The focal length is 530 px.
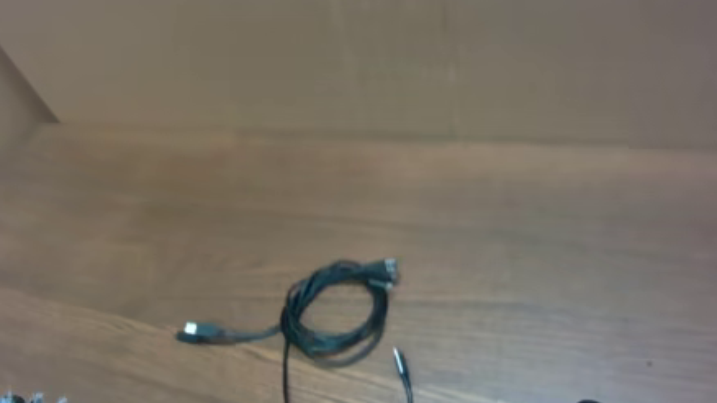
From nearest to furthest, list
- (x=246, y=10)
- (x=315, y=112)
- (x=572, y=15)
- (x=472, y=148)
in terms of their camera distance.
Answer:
(x=572, y=15) → (x=246, y=10) → (x=472, y=148) → (x=315, y=112)

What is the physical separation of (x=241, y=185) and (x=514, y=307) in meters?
0.451

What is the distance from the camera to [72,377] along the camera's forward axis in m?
0.666

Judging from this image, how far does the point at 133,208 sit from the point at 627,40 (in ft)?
2.419

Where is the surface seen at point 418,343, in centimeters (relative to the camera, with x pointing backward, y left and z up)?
(-61.0, -6.8, -16.3)

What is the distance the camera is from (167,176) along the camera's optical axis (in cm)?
89.4

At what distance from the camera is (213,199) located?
83.2 centimetres

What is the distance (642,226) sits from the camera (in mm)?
654

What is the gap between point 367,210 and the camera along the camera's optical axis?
75.3 centimetres

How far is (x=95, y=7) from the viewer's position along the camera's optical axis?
80.5 centimetres

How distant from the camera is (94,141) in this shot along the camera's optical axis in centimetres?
100.8

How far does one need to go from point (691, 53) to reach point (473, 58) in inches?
9.18

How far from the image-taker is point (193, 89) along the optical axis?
2.910 feet

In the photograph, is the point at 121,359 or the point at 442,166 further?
the point at 442,166

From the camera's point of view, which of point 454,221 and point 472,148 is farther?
point 472,148

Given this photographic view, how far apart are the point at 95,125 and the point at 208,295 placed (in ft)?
1.792

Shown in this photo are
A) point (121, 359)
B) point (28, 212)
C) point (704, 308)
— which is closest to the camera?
point (704, 308)

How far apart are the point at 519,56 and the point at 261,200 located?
0.410 m

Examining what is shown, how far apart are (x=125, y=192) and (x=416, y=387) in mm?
604

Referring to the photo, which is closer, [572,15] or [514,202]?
[572,15]

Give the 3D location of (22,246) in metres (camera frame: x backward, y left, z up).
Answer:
(-0.854, 0.576, -0.076)

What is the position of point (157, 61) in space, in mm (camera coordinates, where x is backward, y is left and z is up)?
(-860, 331, 231)

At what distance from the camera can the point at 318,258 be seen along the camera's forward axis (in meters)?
0.716
